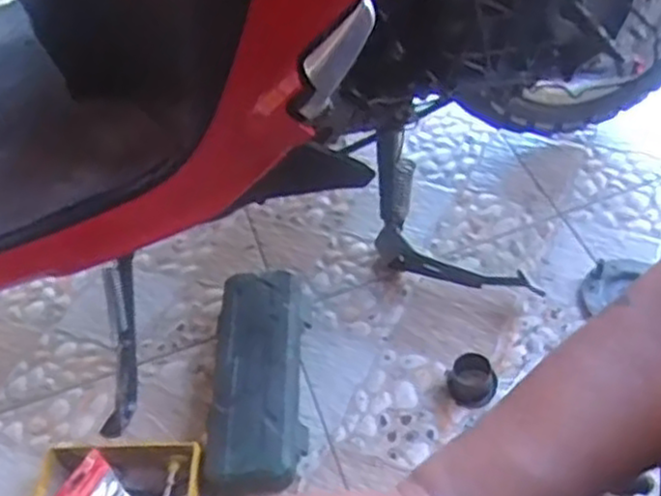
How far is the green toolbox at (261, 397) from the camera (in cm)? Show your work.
Opposite edges: (275, 270), (252, 495)
Physical span ≈ 27.2 cm
Span in pixels = √((275 − 252)² + (495 − 270)²) = 226 px
Focal length ≈ 760 px
Distance from the camera = focal length × physical span ÷ span in pixels = 760 × 27.2 ÷ 226 = 91.5 cm
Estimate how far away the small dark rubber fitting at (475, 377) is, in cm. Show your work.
Opposite edges: (471, 352), (471, 409)
Physical span ≈ 6.6 cm
Span in pixels = 409 − 352 = 57 px
Distance from the camera = focal length × physical span ÷ span in pixels = 760 × 6.6 ÷ 57 = 88.0 cm
